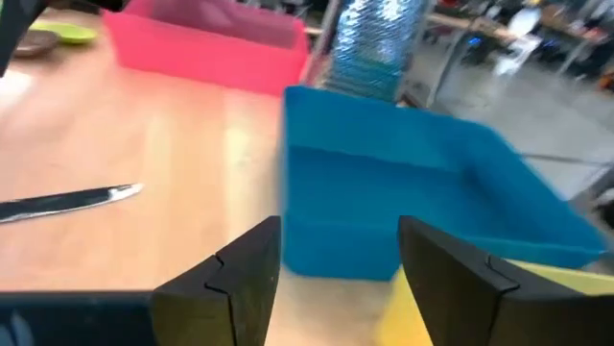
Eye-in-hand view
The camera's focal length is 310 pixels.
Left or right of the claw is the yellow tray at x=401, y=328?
Right

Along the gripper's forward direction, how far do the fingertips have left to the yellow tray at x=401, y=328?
5.0 cm

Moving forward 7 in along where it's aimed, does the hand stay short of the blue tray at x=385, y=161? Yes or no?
Yes

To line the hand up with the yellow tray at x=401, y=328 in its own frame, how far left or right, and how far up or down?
4.7 cm right; 10.0 cm down

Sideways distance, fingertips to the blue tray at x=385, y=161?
8.0 cm right

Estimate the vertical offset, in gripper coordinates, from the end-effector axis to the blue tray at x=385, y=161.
6.1 cm down

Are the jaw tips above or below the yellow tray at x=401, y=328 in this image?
Above

